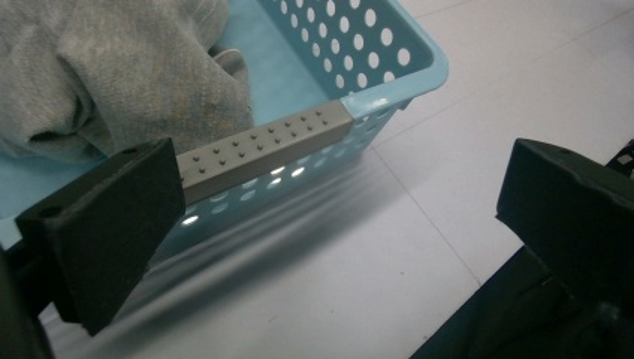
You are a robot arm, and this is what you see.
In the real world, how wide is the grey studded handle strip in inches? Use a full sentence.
From the image, the width of the grey studded handle strip is estimated at 0.6 inches.
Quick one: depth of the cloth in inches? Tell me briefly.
The depth at the cloth is 4.8 inches.
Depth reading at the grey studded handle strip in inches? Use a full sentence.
The z-distance from the camera to the grey studded handle strip is 4.0 inches.
